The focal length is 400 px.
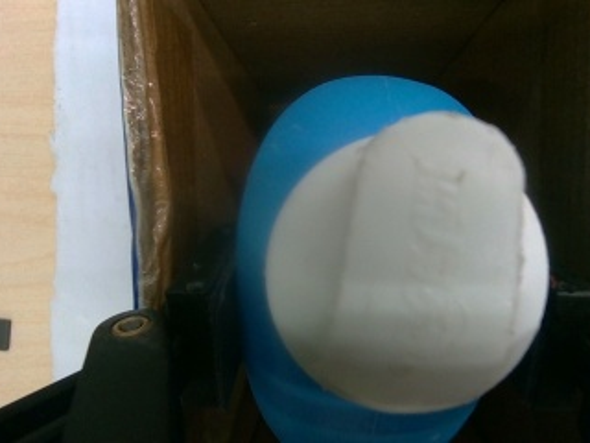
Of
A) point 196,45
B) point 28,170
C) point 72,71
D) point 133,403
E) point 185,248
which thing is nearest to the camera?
point 133,403

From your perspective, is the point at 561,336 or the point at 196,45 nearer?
the point at 561,336

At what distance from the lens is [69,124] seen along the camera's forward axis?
254 millimetres

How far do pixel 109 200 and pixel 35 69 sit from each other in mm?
103

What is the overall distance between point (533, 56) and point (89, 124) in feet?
0.800

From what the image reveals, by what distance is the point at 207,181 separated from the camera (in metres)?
0.093

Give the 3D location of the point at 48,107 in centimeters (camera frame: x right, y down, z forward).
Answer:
(-16.1, -7.5, 27.3)

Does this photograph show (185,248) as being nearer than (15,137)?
Yes

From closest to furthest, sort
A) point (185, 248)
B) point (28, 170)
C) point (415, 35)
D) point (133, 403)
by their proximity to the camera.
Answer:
point (133, 403)
point (185, 248)
point (415, 35)
point (28, 170)

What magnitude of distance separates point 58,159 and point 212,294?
0.771 ft

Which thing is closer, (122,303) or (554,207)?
(554,207)

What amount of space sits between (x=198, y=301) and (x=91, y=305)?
9.26 inches

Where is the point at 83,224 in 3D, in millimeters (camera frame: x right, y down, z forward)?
(-133, 2, 262)

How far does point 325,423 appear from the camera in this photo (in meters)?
0.079

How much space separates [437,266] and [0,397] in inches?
13.18

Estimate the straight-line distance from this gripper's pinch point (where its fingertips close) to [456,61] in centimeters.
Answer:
10.0

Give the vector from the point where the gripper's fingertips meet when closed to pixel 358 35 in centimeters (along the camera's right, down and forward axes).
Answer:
(0.5, -7.2, 2.5)

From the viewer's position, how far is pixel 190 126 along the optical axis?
10.0 cm

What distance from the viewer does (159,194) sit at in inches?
3.24

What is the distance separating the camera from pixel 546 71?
0.313ft

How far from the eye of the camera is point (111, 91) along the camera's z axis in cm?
25.5

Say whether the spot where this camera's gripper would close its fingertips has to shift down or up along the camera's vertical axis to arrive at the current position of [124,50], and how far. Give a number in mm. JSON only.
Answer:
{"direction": "up", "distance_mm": 40}

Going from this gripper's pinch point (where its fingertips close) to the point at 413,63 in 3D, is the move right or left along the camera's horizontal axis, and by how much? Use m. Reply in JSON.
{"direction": "right", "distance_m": 0.032}

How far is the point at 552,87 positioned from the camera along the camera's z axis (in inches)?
3.66

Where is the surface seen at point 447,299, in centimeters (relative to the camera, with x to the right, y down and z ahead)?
(2.3, 1.2, 6.0)

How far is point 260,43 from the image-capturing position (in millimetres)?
140

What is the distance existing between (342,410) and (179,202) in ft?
0.181
